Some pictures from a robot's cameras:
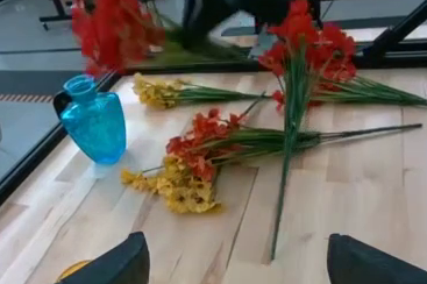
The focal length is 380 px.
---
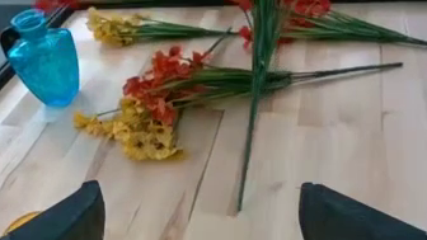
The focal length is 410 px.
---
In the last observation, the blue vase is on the left.
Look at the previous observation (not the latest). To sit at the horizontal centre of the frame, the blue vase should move right.
